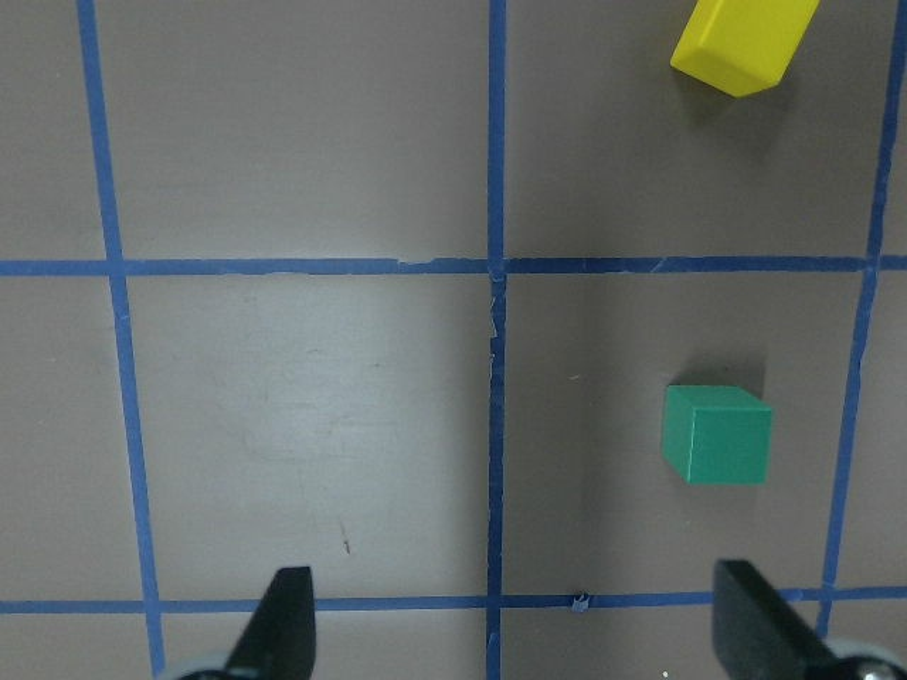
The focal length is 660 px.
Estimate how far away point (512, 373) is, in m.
0.434
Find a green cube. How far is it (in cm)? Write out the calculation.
Position in the image: (716, 435)
Endpoints: (664, 432), (770, 438)
Span in the image = √((770 - 664)² + (438 - 432)²) = 106 px
True span ≈ 6.4 cm
Depth = focal length · true span / span in the image = 660 · 6.4 / 106 = 39.8 cm
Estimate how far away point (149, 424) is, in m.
0.435
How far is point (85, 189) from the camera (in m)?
0.403
